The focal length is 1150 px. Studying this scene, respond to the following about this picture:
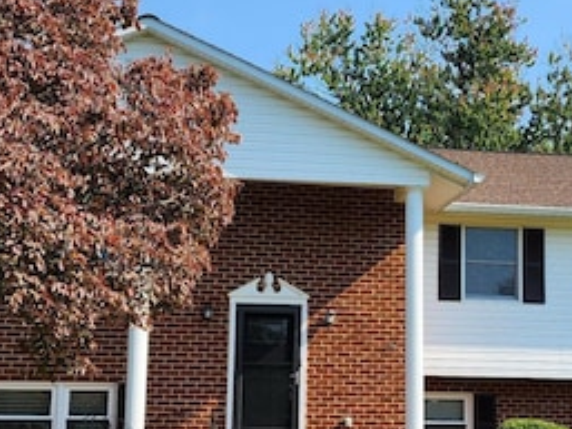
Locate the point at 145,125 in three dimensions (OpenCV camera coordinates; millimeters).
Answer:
(-1016, -648, 8566)

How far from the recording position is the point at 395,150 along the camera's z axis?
15.3 meters

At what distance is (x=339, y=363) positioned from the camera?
1557 cm

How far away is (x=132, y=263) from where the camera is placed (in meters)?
8.53

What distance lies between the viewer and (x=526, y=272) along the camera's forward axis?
1801 cm

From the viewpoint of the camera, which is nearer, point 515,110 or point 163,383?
point 163,383

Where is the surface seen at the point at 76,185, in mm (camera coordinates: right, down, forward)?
(-1434, -196, 8114)

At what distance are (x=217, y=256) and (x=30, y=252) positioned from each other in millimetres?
8675

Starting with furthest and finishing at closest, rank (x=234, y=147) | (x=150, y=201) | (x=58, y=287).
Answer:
(x=234, y=147) → (x=150, y=201) → (x=58, y=287)

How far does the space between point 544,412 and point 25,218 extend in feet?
42.5

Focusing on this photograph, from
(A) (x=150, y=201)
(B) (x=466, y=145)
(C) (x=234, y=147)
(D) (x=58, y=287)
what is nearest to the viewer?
(D) (x=58, y=287)

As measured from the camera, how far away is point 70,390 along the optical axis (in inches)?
616

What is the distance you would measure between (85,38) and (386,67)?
3180 centimetres

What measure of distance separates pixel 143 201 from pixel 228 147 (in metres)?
6.56

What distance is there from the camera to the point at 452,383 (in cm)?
1810

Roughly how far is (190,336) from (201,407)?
965 mm

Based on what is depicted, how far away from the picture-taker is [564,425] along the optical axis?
58.3 ft

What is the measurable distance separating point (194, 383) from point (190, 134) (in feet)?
22.8

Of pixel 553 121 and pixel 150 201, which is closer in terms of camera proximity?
pixel 150 201

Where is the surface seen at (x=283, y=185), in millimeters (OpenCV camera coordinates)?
(-22, -399, 16048)

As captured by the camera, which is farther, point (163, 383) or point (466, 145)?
point (466, 145)

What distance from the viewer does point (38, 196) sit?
7.01 metres

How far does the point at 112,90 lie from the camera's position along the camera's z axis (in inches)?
330
